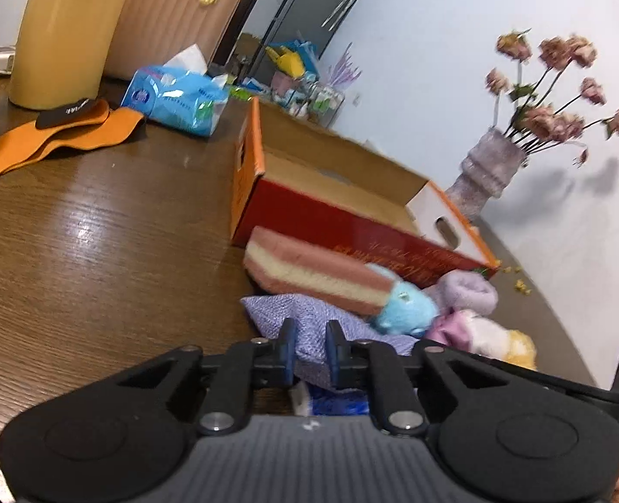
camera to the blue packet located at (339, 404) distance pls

approx. 16.5 cm

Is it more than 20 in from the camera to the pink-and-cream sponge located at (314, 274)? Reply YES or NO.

NO

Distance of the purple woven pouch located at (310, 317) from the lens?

approx. 17.4 cm

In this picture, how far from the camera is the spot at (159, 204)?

approx. 26.0 cm

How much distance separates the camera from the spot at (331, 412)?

approx. 16.2 cm

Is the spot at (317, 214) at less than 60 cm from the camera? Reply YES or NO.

YES

